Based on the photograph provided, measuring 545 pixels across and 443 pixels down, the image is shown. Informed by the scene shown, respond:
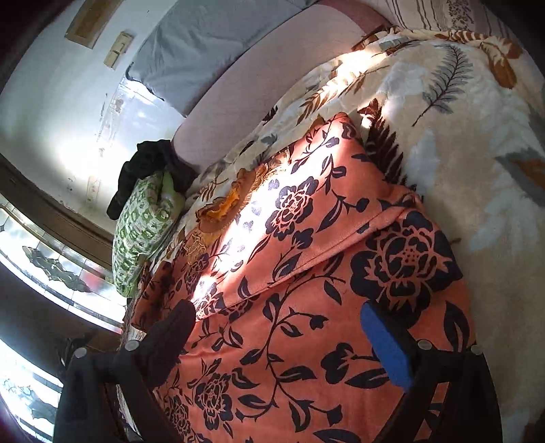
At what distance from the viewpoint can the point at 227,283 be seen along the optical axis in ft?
0.73

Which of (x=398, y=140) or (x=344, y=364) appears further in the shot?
(x=398, y=140)

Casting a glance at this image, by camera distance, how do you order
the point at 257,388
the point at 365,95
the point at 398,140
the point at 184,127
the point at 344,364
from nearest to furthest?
the point at 344,364 → the point at 257,388 → the point at 398,140 → the point at 365,95 → the point at 184,127

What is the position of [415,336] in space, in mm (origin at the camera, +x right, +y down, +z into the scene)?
(78, 54, 89)

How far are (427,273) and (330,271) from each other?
0.239 ft

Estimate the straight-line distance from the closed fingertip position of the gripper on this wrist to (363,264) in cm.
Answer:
6.4

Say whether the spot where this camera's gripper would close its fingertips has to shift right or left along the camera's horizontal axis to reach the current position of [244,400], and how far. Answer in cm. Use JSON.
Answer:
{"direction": "left", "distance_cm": 2.9}

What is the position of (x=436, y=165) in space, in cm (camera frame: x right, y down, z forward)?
(12.8, -6.0, 12.4)

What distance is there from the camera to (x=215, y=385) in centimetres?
17.2

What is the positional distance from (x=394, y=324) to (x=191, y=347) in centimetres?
24.0

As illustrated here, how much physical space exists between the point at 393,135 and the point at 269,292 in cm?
20.1

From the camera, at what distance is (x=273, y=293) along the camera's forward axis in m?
0.18

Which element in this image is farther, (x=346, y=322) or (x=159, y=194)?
(x=159, y=194)

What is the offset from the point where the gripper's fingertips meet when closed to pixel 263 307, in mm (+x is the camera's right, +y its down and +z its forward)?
(-12, 23, 50)

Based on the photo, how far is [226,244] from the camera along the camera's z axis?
0.930ft

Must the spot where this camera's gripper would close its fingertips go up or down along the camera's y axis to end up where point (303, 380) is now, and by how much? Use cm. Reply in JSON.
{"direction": "down", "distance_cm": 6.1}

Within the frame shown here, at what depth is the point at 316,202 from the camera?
18.7 cm

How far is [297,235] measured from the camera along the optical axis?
7.26 inches

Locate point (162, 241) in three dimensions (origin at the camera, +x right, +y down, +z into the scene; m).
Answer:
(-0.367, 0.002, 0.607)

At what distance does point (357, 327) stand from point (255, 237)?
15.4cm

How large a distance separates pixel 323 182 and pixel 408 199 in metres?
0.09

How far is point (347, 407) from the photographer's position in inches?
3.60

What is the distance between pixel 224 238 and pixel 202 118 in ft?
1.35

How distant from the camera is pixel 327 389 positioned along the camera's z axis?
107 millimetres

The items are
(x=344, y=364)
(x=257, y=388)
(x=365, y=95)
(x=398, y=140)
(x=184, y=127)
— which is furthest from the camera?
(x=184, y=127)

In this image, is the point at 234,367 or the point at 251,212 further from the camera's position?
the point at 251,212

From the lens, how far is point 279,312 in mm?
167
